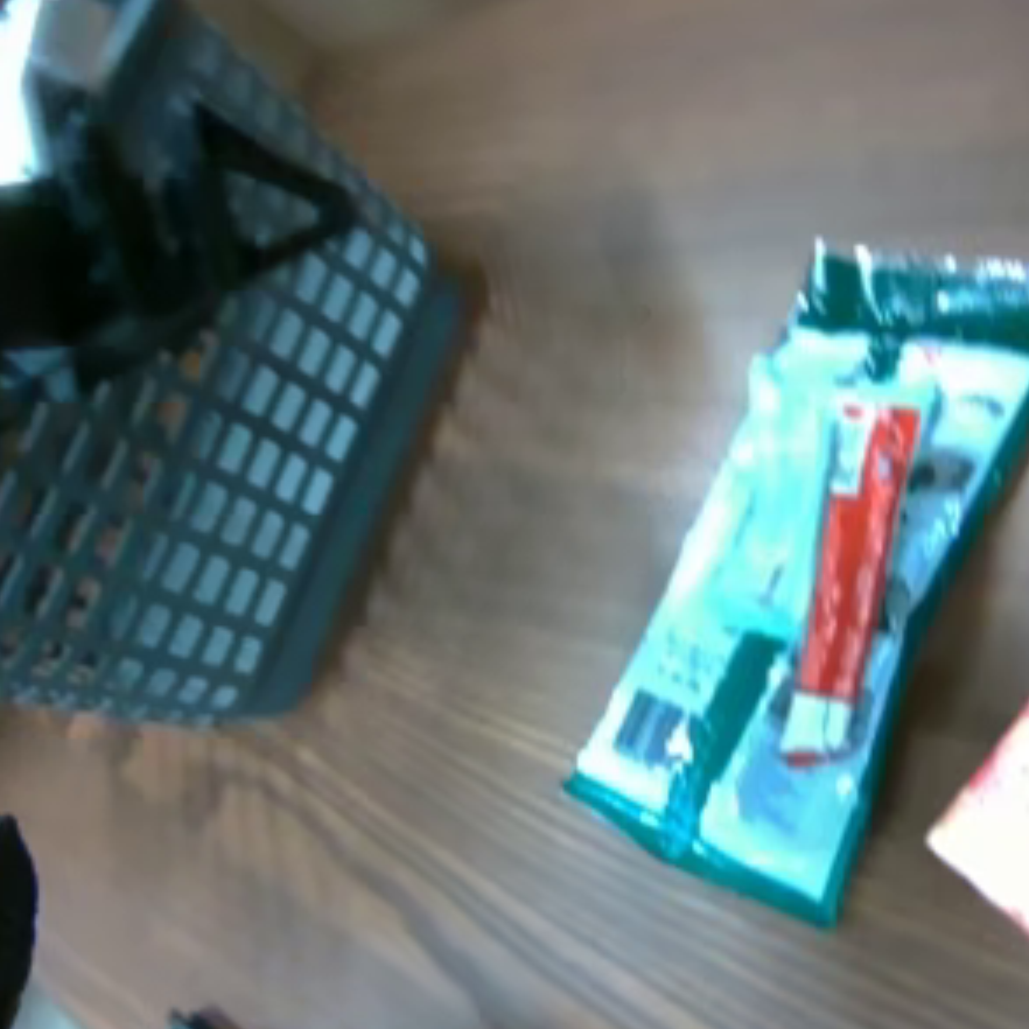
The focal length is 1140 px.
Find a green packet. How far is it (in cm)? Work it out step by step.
Pixel: (936, 330)
Edges: (693, 868), (951, 255)
Span in the image = √((951 − 693)² + (868 − 255)²) = 665 px
Actual span ≈ 30.0 cm
Distance from the camera = focal length × actual span / span in the image = 1140 × 30.0 / 665 = 51.4 cm
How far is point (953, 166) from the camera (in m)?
0.557
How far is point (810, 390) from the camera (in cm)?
50.1
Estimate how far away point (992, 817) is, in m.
0.316
